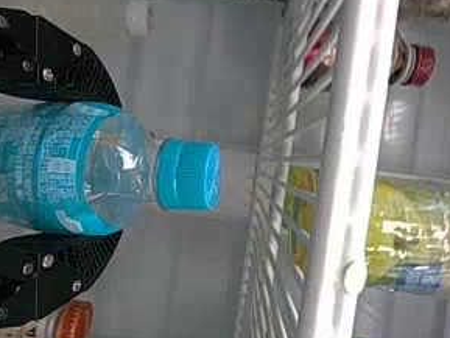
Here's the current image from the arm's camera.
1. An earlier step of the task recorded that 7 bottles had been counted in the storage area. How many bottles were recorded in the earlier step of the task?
The earlier step recorded 7 bottles.
2. Would you mind estimating how wide the blue cap at [187, 173] is (m)?
0.030
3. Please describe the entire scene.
A black two-fingered gripper holds a bottle with a blue label and cap over a pale surface. A white wire divider stands to the right, and beyond it are a bottle with a red cap and a yellow-green packaged item. Part of another item with an orange-red cap is visible at the lower left.
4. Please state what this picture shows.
The picture shows a black gripper holding a clear plastic bottle beside a white wire divider, with other bottles nearby.
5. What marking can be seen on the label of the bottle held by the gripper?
The label bears small, light-coloured printed text.
